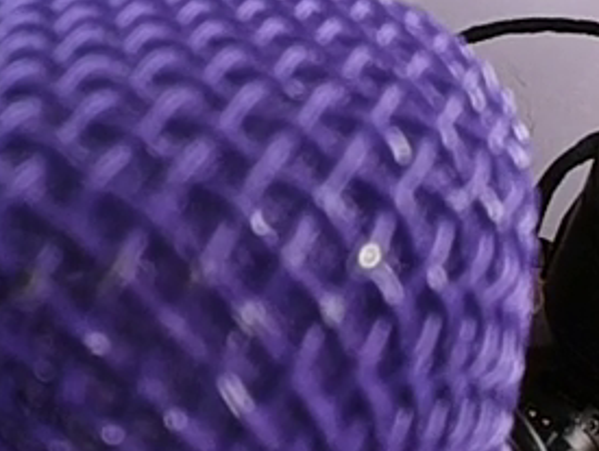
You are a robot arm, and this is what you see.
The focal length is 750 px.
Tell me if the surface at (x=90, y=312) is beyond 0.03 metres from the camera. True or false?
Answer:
true
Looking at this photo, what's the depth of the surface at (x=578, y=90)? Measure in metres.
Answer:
~0.779 metres
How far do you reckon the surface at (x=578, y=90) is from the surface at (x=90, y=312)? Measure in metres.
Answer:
~0.816 metres
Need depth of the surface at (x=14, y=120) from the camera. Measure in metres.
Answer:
~0.045 metres
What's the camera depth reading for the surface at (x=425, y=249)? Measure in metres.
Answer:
~0.049 metres
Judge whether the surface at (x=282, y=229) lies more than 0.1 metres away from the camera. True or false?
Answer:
false
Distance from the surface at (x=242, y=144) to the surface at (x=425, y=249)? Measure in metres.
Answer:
~0.014 metres
